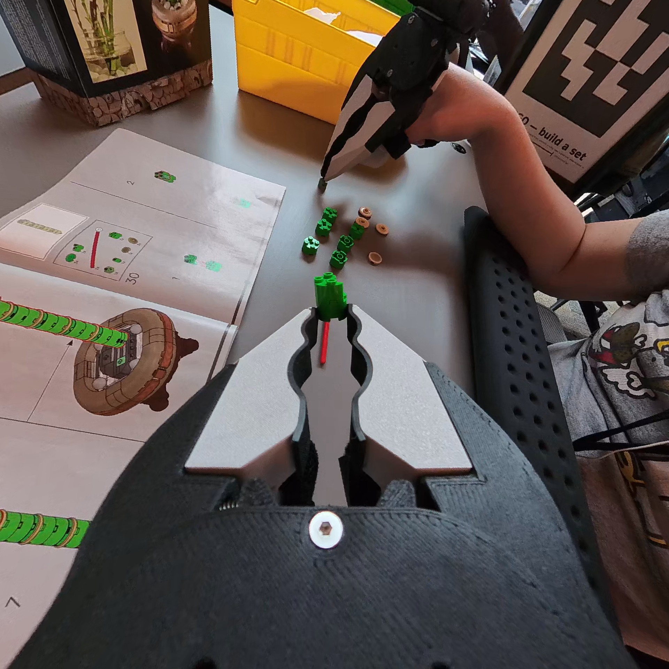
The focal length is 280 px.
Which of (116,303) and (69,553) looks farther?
(116,303)

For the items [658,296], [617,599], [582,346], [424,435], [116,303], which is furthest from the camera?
[582,346]

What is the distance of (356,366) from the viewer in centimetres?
10.9

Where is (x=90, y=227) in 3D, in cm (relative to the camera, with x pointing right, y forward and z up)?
(-19.4, 22.3, 8.5)

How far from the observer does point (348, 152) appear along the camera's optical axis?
30.3 centimetres

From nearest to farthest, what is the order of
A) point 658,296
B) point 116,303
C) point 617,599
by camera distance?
point 116,303, point 617,599, point 658,296

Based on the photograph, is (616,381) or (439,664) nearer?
(439,664)

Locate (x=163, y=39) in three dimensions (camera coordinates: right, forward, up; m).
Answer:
(-0.178, 0.293, 0.308)

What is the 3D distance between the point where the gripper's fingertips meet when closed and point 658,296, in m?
0.38

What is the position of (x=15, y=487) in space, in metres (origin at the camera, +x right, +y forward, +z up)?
(-0.163, 0.144, -0.079)

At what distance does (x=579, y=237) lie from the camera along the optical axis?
0.36m

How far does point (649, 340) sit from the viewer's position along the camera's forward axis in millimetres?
273

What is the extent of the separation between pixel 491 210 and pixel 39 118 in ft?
1.64

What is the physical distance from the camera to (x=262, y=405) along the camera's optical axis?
0.08 meters

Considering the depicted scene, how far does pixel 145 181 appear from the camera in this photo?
267 mm

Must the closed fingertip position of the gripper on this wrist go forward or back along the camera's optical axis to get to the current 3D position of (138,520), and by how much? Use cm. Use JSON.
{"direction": "back", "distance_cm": 9.7}

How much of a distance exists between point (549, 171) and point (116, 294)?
704mm

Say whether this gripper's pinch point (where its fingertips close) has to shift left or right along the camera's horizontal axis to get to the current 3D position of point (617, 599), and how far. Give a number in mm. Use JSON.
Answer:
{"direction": "right", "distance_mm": 253}

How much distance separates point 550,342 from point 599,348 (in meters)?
0.21

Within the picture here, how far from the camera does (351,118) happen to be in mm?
304

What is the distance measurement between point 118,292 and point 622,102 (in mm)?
709

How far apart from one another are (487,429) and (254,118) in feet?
1.51

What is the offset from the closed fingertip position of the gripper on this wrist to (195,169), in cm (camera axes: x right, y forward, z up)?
(-14.6, 14.3, 16.0)

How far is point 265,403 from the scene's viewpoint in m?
0.08

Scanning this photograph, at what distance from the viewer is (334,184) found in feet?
1.19

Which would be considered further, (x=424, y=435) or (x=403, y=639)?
(x=424, y=435)

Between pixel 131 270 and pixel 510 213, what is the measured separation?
1.367 ft
